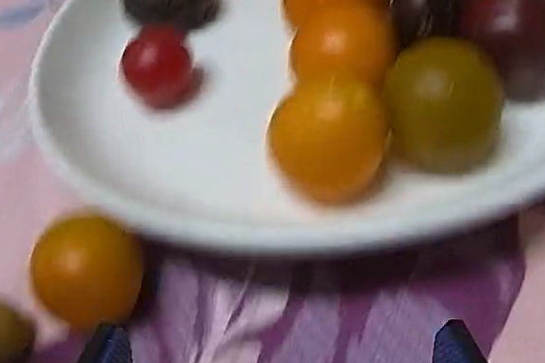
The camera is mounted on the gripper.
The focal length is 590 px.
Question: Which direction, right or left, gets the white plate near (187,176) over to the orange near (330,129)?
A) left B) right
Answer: B

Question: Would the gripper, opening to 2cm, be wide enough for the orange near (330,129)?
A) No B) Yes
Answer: A

